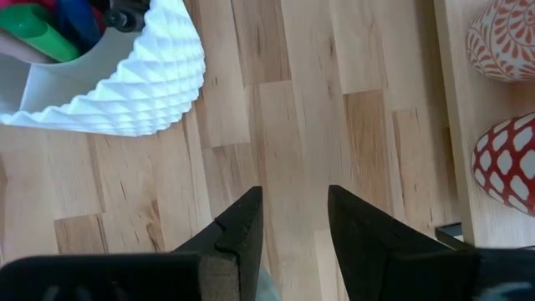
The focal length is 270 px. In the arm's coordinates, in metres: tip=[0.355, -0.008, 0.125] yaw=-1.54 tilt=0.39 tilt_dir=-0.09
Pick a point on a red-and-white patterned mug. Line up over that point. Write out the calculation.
Red-and-white patterned mug: pixel (500, 37)
Going straight down, the gripper lands at: (277, 175)
Offset right in the image ≈ 0.138 m
Offset up in the image ≈ 0.094 m
Image right, in the arm's axes = (cos(yaw), sin(yaw)) = (cos(-1.54), sin(-1.54)) = (0.031, -1.000)
Image up, in the arm's axes = (-sin(yaw), cos(yaw)) = (1.000, 0.031)
Move = offset right * image right + offset up * image up = 0.138 * (0.031, -1.000) + 0.094 * (1.000, 0.031) = (0.098, -0.135) m
Goal = tip + move = (0.355, -0.008) + (0.098, -0.135) = (0.453, -0.143) m
Length of the move = sqrt(0.098^2 + (-0.135)^2) = 0.167 m
Lined up already (within 0.02 m)? 0.167 >= 0.02, so no
